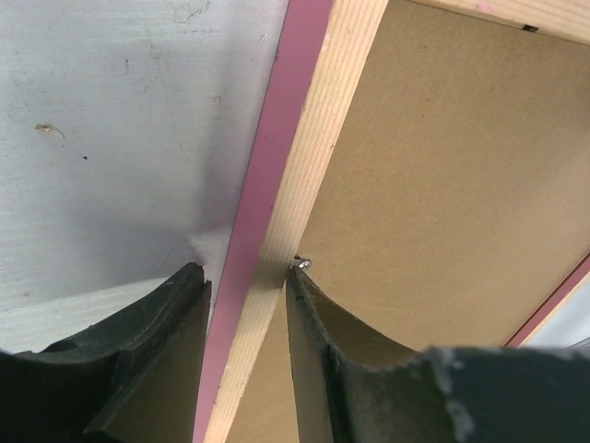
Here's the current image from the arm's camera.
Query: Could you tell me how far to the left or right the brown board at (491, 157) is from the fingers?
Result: 0.11 m right
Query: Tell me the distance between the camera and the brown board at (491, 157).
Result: 0.17 m
